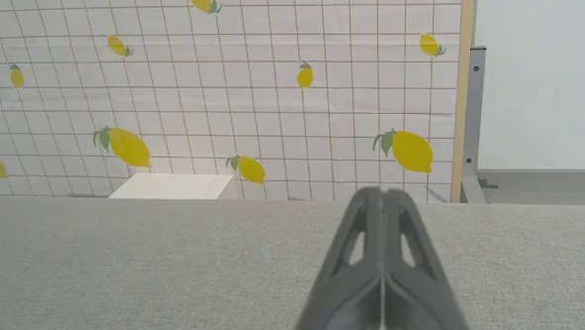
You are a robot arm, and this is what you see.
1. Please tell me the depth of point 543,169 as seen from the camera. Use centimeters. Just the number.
108.1
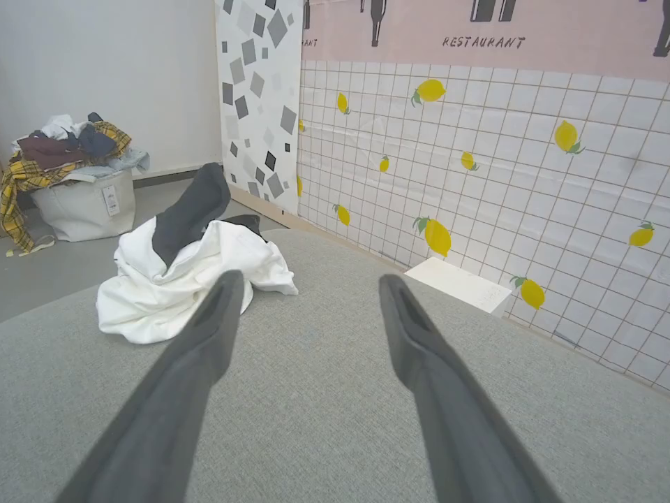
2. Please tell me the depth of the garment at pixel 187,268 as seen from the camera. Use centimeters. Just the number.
32.6
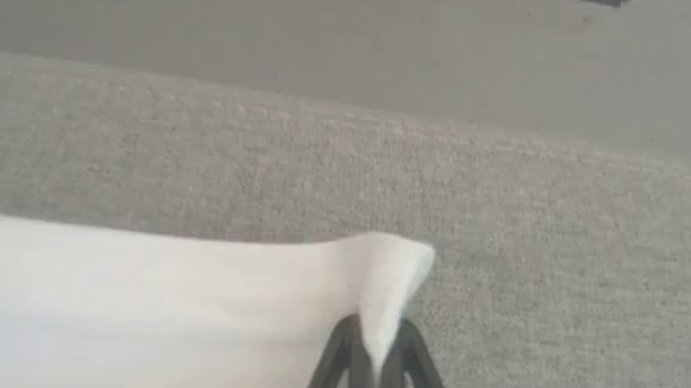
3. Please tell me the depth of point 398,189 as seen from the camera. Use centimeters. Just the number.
14.1
